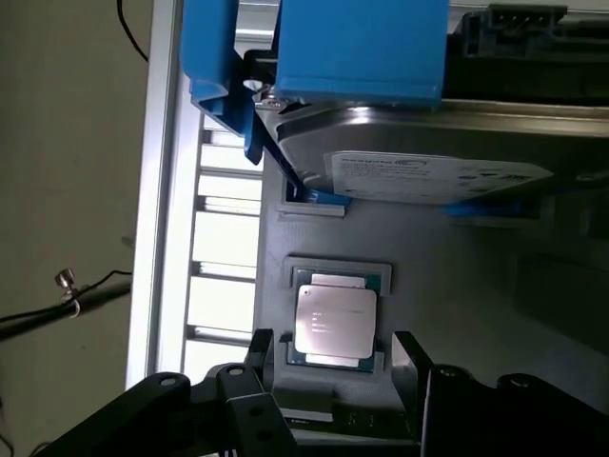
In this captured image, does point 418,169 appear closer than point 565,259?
Yes

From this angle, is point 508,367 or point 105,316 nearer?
point 508,367

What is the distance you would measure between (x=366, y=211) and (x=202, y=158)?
0.103m

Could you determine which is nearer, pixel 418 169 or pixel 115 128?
pixel 418 169

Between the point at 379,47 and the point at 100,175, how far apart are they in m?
1.232

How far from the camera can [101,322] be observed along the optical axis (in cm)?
111.7

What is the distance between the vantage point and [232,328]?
0.225 meters

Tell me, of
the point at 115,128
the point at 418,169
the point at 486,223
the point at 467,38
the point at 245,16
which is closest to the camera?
the point at 467,38

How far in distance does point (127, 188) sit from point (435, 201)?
109.4 centimetres

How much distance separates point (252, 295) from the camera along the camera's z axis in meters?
0.223

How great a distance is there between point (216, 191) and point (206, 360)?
10.2 cm

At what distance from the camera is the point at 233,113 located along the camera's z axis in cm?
7.4

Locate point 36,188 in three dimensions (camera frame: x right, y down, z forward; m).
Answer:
(-0.823, -0.137, 1.140)

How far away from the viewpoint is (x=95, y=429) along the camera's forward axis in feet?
0.248

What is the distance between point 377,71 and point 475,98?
0.018 metres

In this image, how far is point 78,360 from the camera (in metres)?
1.129

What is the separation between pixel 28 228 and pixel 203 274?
1.212 meters

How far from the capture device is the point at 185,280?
0.227 meters

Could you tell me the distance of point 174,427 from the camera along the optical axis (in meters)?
0.093

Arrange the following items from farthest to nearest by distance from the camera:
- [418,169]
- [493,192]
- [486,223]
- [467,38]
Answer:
[486,223] → [493,192] → [418,169] → [467,38]

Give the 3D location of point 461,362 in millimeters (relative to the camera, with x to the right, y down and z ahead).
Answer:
(87, 72, 206)

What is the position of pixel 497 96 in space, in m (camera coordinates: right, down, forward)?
(0.031, -0.022, 0.060)

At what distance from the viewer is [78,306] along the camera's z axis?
0.413m
